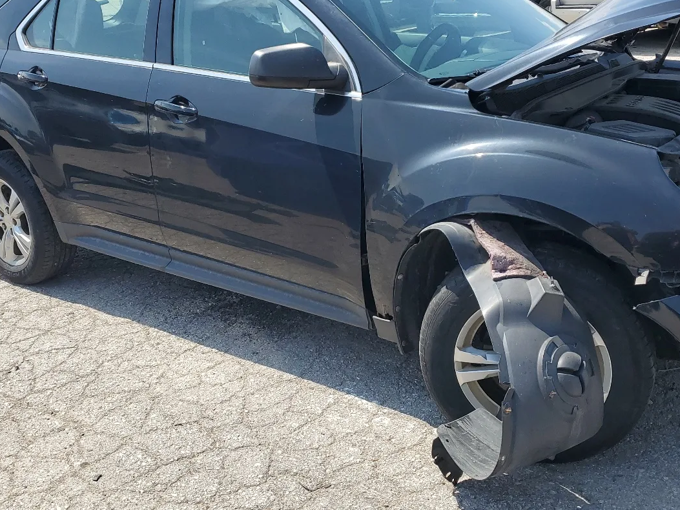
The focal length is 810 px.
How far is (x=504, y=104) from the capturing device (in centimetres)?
289

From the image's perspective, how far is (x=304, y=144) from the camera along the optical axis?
3257 mm

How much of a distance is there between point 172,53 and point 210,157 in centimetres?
58

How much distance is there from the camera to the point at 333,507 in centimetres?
284

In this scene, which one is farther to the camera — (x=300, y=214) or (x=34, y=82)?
(x=34, y=82)

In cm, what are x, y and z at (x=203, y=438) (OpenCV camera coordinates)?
(-54, 73, 330)

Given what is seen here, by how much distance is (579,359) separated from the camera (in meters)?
2.50

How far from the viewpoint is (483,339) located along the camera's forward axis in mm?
2905

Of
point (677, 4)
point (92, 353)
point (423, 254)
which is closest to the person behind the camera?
point (677, 4)

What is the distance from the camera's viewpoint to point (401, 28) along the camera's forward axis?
3.41 metres

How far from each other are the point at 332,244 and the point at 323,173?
0.30 metres

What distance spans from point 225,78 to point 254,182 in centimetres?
49

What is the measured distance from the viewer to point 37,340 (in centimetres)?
424

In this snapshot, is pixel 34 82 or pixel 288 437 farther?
pixel 34 82

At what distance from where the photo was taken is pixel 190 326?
4.27 metres

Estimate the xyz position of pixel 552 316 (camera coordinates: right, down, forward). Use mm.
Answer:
(671, 192, 2539)

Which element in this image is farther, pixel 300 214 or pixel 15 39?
pixel 15 39

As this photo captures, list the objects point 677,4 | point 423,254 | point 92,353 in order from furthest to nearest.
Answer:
point 92,353, point 423,254, point 677,4

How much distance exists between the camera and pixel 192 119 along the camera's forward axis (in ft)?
11.7

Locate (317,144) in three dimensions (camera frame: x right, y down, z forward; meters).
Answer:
(-0.09, -0.44, 3.22)

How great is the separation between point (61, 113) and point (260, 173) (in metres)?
1.35

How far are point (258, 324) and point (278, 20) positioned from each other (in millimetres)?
1571

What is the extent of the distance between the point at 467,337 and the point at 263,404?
3.53 ft
